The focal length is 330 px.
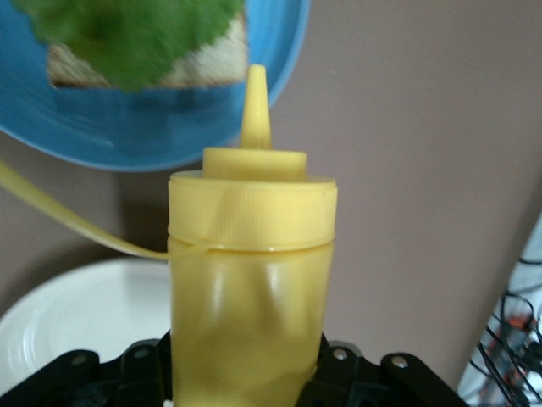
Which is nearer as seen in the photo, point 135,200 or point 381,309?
point 135,200

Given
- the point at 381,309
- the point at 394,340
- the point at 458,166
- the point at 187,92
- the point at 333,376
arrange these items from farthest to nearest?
the point at 394,340
the point at 381,309
the point at 458,166
the point at 187,92
the point at 333,376

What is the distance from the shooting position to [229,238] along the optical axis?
3.59 inches

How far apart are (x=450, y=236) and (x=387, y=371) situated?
0.302m

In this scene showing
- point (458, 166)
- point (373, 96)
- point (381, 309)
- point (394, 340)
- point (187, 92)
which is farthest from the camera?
point (394, 340)

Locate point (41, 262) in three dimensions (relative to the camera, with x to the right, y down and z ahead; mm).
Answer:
(-166, 41, 232)

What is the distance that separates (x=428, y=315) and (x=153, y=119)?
0.395 m

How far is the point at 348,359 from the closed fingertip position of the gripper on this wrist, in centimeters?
6.6

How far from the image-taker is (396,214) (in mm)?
321

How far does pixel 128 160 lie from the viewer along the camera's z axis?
0.201m

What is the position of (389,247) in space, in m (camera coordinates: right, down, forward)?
(0.120, 0.044, 0.338)

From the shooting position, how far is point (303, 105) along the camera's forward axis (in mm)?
243

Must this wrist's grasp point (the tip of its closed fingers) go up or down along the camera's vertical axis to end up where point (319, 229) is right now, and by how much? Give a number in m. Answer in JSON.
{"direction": "up", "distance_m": 0.052}

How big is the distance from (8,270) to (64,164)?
0.090m

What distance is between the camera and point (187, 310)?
4.06 inches

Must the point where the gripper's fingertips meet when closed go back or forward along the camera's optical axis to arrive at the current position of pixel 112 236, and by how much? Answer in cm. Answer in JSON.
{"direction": "forward", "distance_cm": 7.4}

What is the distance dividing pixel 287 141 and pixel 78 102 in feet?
0.460

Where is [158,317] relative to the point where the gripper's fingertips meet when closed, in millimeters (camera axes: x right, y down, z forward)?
(-87, 37, 115)

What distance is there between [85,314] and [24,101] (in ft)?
0.534

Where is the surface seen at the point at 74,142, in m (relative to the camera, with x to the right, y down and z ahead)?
(-0.116, -0.037, 0.190)

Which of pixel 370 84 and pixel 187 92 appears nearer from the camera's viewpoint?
pixel 187 92

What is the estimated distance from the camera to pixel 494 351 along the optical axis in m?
0.492

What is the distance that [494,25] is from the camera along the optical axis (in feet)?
0.859

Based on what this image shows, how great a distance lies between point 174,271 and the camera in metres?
0.104

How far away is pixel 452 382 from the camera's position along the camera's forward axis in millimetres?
523

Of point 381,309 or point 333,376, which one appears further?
point 381,309

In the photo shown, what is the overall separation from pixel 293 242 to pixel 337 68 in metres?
0.186
